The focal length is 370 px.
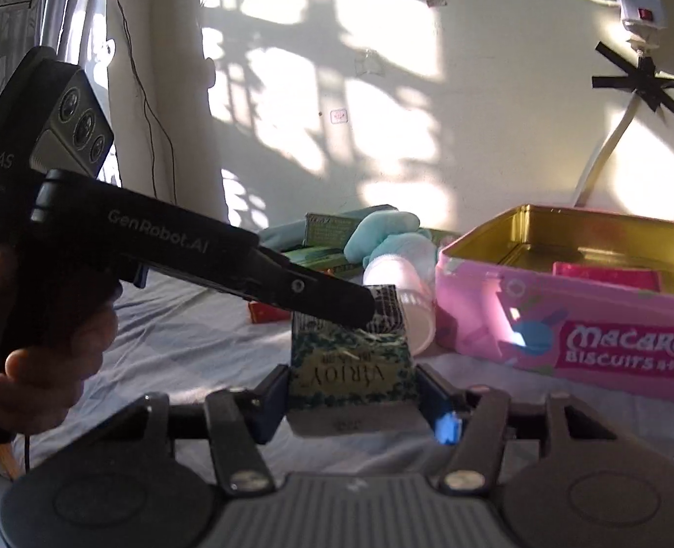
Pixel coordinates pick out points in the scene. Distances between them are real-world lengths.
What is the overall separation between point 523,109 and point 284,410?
1.671ft

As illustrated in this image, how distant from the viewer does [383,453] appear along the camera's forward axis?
0.181 meters

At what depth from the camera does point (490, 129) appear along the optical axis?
472 mm

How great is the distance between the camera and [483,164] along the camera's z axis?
0.497 metres

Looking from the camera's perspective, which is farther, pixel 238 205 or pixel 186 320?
pixel 238 205

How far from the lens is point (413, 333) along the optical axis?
25.7cm

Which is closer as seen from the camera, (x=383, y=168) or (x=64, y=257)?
(x=64, y=257)

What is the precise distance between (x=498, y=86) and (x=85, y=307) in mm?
540

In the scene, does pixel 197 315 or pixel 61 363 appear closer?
pixel 61 363

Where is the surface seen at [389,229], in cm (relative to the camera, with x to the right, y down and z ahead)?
(5.5, -4.7, 38.0)

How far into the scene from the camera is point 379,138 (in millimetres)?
573

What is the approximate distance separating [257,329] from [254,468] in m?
0.284

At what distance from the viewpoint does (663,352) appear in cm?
15.0

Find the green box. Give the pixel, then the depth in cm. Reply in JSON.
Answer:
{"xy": [354, 372], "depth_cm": 12.0}

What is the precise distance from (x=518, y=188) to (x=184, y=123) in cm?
77.6

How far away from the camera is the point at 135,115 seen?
0.800 meters

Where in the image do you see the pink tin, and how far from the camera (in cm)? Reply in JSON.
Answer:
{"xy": [588, 323], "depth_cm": 18.2}

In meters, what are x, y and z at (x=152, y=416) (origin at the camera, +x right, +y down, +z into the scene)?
(-0.044, 0.033, 0.074)

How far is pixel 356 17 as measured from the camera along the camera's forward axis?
19.85 inches
